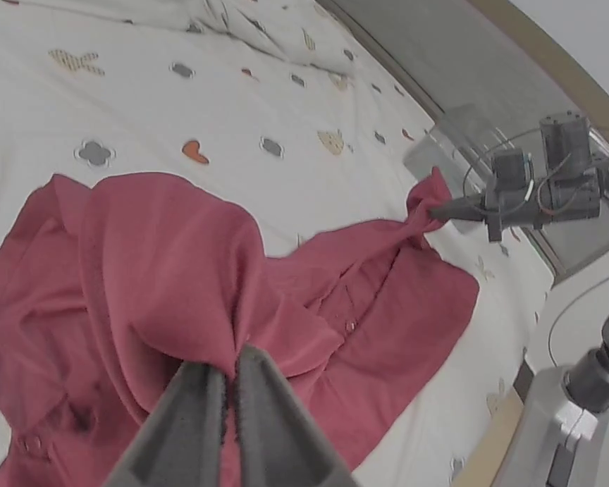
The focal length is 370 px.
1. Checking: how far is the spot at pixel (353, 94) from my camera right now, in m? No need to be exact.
roughly 0.83 metres
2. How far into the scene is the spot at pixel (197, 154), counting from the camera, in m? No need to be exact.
roughly 0.44 metres
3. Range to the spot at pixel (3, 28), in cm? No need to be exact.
roughly 33 centimetres
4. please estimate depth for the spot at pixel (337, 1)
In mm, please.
roughly 1208 millimetres
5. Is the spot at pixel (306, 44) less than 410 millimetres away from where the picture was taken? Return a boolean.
false
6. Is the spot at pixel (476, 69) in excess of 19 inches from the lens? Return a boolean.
true
